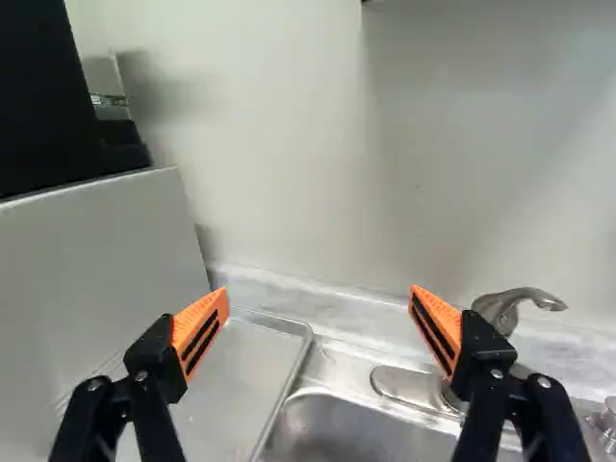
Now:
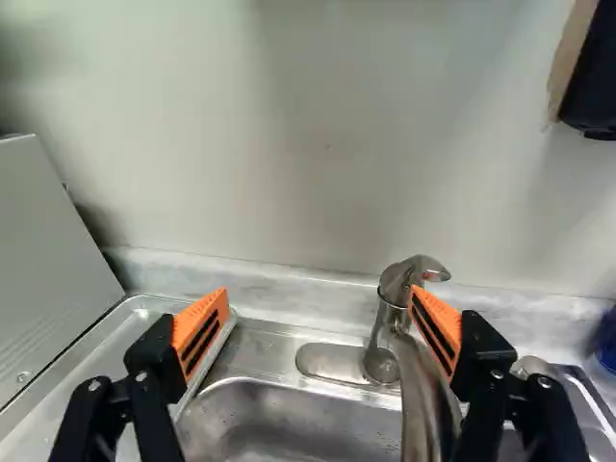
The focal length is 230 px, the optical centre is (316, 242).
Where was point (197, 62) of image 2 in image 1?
[316, 118]
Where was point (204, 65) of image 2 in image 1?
[321, 121]
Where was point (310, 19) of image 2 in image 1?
[419, 88]
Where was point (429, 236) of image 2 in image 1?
[510, 271]
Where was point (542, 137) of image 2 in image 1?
out of view
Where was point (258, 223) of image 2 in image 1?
[341, 248]
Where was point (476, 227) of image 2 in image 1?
[559, 266]
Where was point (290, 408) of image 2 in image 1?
[365, 428]
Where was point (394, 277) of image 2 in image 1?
[489, 307]
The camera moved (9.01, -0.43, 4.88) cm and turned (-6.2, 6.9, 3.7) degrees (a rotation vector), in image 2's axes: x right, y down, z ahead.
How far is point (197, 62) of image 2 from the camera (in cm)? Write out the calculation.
Match in image 1: (316, 118)
Lens distortion: small
With the camera's turn undone = (316, 118) rotated by (6.2, -6.9, -3.7) degrees = (278, 84)
Parallax in x = 278 − 197 = 81 px
Pixels from centre = 278 − 316 = -38 px
Depth = (focal length × move right − pixels from centre × move ahead) / parallax = (230 × 9.01 − (-38) × 4.88) / 81 = (2072.3 − (-185.44)) / 81 = 2257.74 / 81 = 27.9 cm
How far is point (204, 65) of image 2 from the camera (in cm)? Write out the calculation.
Match in image 1: (321, 121)
Lens distortion: small
With the camera's turn undone = (321, 121) rotated by (6.2, -6.9, -3.7) degrees = (283, 87)
Parallax in x = 283 − 204 = 79 px
Pixels from centre = 283 − 316 = -33 px
Depth = (focal length × move right − pixels from centre × move ahead) / parallax = (230 × 9.01 − (-33) × 4.88) / 79 = (2072.3 − (-161.04)) / 79 = 2233.34 / 79 = 28.3 cm
